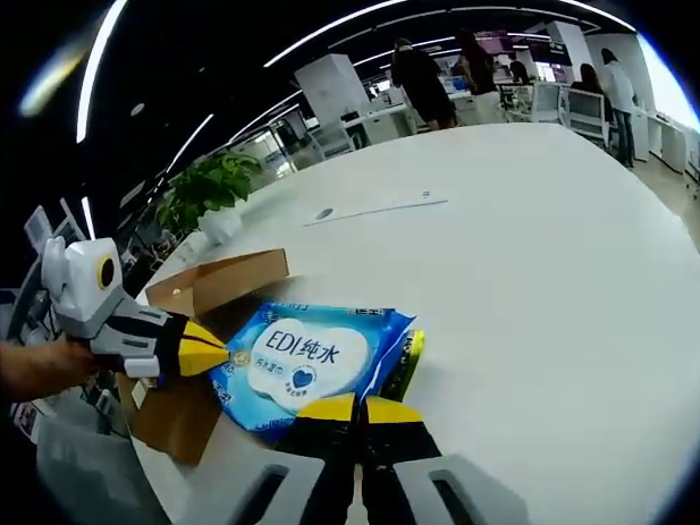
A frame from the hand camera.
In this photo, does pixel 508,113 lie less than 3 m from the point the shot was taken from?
yes
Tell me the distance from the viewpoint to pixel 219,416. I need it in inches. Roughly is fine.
8 in
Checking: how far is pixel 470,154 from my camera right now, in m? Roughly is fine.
0.47 m
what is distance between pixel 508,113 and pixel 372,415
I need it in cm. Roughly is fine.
277 cm
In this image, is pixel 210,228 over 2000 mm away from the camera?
no
